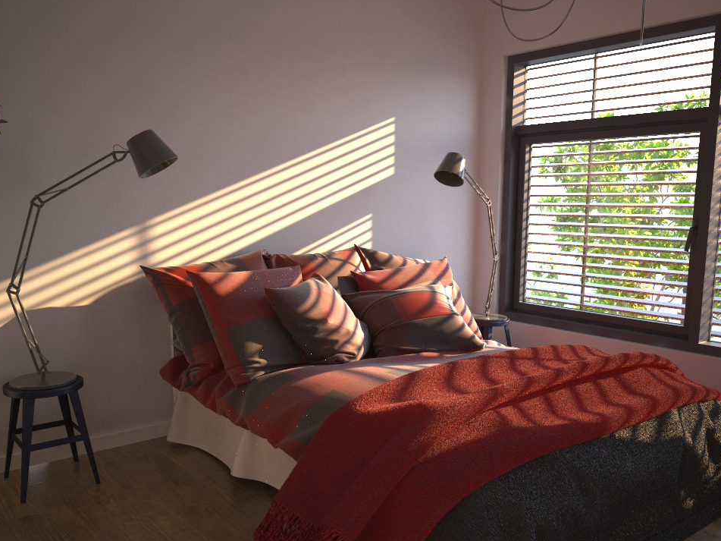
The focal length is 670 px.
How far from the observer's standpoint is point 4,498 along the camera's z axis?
2.93 meters

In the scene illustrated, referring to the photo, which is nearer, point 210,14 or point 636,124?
point 210,14

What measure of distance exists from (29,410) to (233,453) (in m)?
0.93

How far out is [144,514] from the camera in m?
2.78

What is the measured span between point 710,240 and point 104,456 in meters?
3.62

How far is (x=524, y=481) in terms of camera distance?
6.95 ft

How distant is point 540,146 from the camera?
4.96m

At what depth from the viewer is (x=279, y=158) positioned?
4069mm

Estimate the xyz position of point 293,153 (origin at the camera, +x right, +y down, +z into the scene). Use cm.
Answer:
(-40, -71, 413)

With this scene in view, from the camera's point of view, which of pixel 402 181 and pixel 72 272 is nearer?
pixel 72 272

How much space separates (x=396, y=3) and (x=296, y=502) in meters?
3.44

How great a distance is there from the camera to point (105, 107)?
11.2ft

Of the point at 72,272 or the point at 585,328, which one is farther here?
the point at 585,328

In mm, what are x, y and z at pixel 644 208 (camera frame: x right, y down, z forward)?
(1836, -401, 4362)

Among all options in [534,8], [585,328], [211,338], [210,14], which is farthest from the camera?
[585,328]

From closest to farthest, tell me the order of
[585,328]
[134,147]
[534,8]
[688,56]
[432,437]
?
[534,8]
[432,437]
[134,147]
[688,56]
[585,328]

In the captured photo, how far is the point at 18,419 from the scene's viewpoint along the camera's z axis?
10.7 feet

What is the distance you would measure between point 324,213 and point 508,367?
184cm

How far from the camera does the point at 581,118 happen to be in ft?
15.4

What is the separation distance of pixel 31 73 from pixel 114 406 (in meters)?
1.69

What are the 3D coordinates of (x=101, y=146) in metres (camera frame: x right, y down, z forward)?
(-1.30, -0.62, 3.42)

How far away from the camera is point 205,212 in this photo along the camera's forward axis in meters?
3.80

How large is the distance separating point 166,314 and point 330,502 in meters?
1.86
